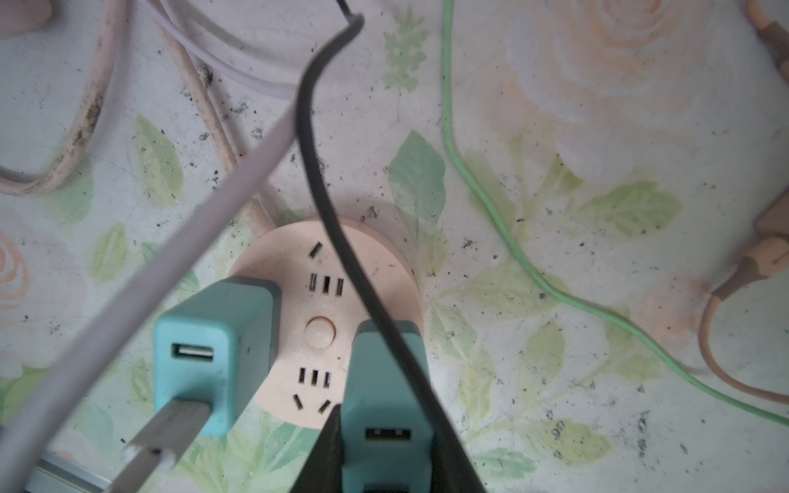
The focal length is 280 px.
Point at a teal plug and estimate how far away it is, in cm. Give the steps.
Position in the image: (384, 430)
Endpoints: (341, 406), (420, 406)
Apparent span = 420 - 341 = 79 px
True span ≈ 2.1 cm
Distance from the camera = focal length × true span / apparent span = 280 × 2.1 / 79 = 7.4 cm
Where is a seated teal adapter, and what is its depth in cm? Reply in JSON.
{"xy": [218, 334], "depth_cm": 9.2}
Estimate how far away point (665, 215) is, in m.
0.15
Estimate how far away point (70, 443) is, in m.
0.18
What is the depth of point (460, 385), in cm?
16.9
